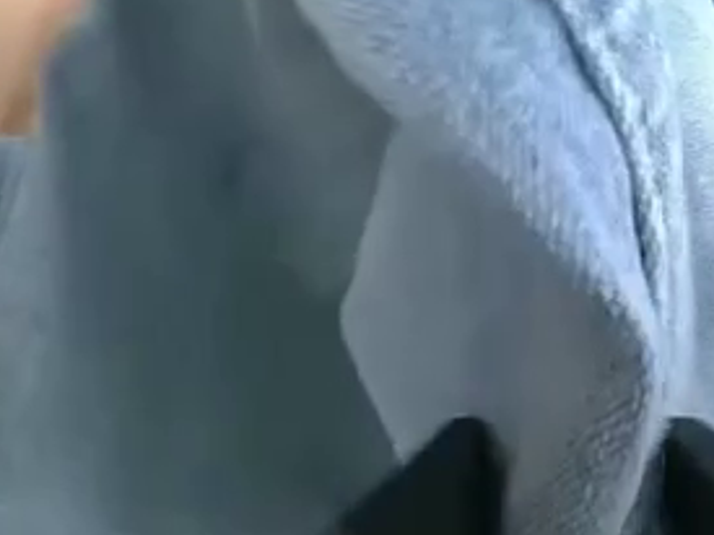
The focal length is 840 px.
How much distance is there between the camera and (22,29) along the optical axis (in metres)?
0.265

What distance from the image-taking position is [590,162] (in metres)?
0.086

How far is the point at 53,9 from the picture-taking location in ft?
0.874

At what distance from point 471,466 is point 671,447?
0.022m

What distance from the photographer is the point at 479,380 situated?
0.341ft

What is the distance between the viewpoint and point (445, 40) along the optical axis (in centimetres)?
9.0

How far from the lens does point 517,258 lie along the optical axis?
0.296 ft

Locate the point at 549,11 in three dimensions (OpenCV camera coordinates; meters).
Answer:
(0.021, -0.027, 0.090)

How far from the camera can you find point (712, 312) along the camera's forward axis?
4.05 inches

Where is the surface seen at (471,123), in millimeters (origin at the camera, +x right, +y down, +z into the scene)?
(12, -15, 87)

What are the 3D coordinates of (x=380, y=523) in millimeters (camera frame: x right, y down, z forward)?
(2, 22, 73)

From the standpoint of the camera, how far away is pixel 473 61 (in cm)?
8.9

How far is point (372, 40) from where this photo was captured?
0.093 m
